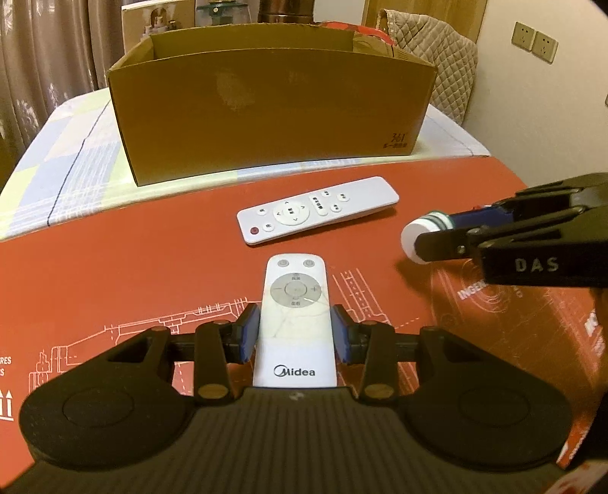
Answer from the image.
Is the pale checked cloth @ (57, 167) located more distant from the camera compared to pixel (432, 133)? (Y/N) N
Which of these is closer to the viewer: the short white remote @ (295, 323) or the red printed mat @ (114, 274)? The short white remote
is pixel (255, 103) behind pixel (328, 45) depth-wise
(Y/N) N
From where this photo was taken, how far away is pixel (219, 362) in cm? 7.6 centimetres
